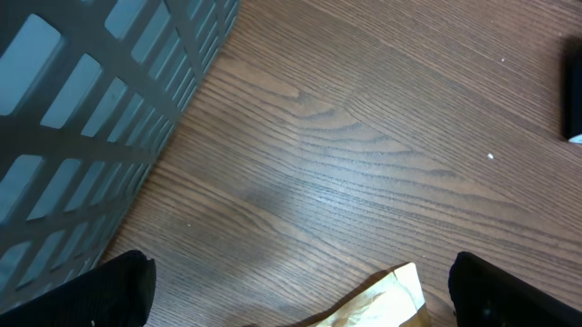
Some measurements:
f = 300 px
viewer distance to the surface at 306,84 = 302 mm.
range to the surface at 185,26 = 157 mm.
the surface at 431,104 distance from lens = 316 mm.
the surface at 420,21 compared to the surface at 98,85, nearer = The surface at 98,85.
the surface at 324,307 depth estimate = 288 mm.
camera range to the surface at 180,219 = 278 mm.
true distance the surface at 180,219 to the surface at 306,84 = 181 mm.
